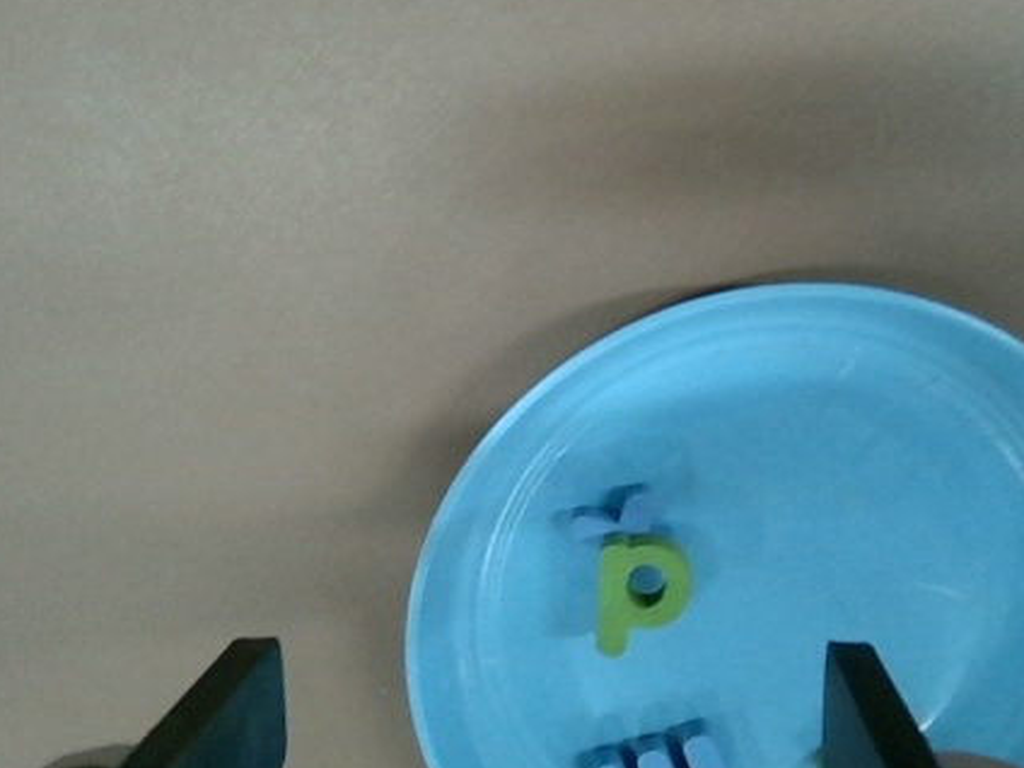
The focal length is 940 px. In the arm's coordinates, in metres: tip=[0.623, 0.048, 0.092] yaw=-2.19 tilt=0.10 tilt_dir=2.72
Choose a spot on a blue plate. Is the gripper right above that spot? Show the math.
Blue plate: at (875, 469)
Where the gripper would land: (566, 508)
Offset right in the picture: about 0.085 m
Offset up in the picture: about 0.008 m
Picture right, in the arm's axes = (cos(yaw), sin(yaw)) = (cos(-2.19), sin(-2.19)) = (-0.580, -0.814)
Picture up, in the arm's axes = (-sin(yaw), cos(yaw)) = (0.814, -0.580)
Move = offset right * picture right + offset up * picture up = 0.085 * (-0.580, -0.814) + 0.008 * (0.814, -0.580) = (-0.043, -0.074) m
New position = tip + move = (0.623, 0.048) + (-0.043, -0.074) = (0.580, -0.026) m
Distance to move = sqrt((-0.043)^2 + (-0.074)^2) = 0.086 m
Lined up (within 0.02 m)? 0.086 >= 0.02, so no
